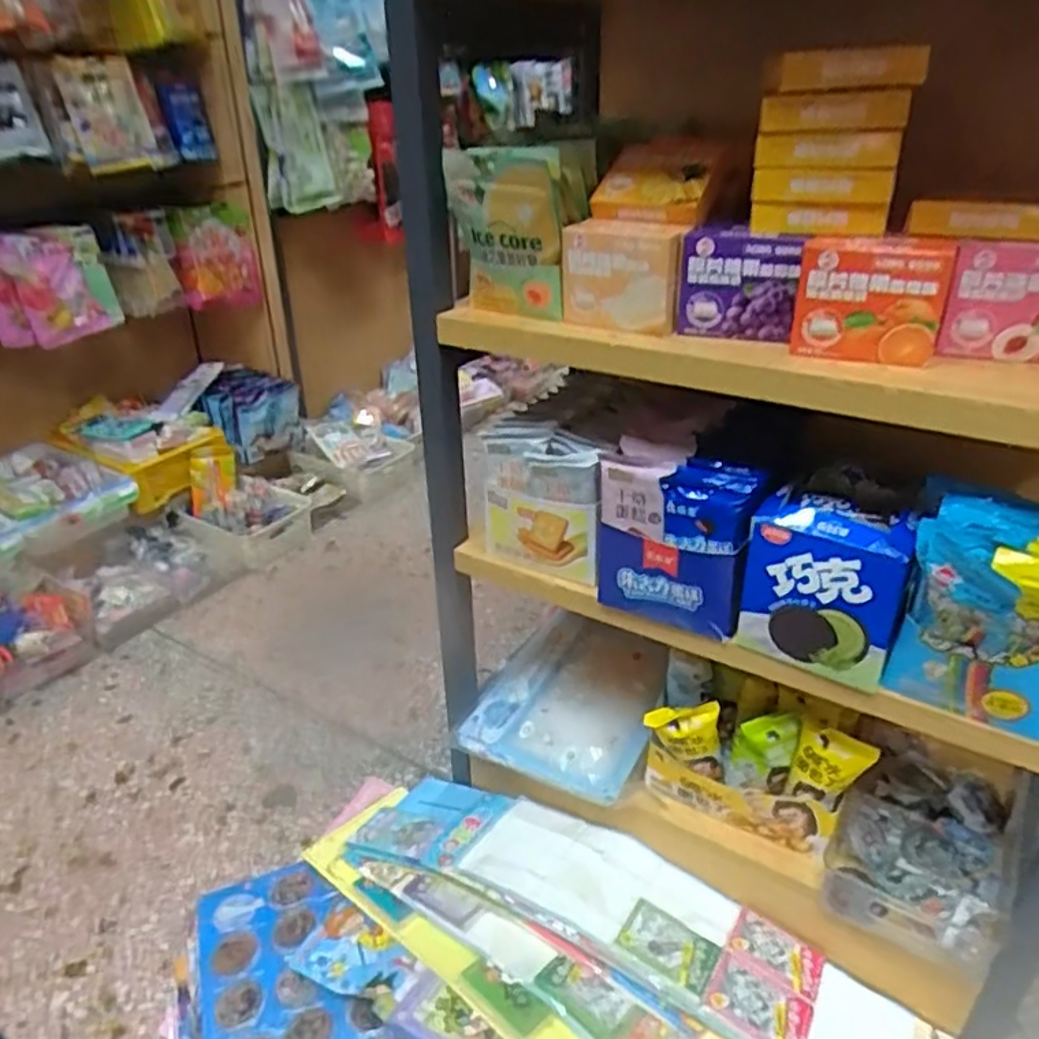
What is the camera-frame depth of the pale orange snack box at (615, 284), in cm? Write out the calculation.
Opposite edges: (562, 275), (678, 275)
Physical size across the line of sight ≈ 9.4 cm
Apparent size = 678 − 562 = 116 px
Focal length ≈ 780 px
Distance = focal length × physical size ÷ apparent size = 780 × 9.4 ÷ 116 = 63.2 cm
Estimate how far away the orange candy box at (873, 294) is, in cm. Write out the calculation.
Opposite edges: (795, 299), (947, 299)
Physical size across the line of sight ≈ 10.8 cm
Apparent size = 947 − 795 = 152 px
Distance = focal length × physical size ÷ apparent size = 780 × 10.8 ÷ 152 = 55.4 cm
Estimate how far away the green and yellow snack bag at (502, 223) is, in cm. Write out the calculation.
Opposite edges: (505, 148), (505, 313)
Physical size across the line of sight ≈ 13.8 cm
Apparent size = 313 − 148 = 165 px
Distance = focal length × physical size ÷ apparent size = 780 × 13.8 ÷ 165 = 65.2 cm
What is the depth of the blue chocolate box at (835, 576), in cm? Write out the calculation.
Opposite edges: (841, 499), (800, 668)
Physical size across the line of sight ≈ 14.2 cm
Apparent size = √((841 − 800)² + (668 − 499)²) = 174 px
Distance = focal length × physical size ÷ apparent size = 780 × 14.2 ÷ 174 = 63.7 cm
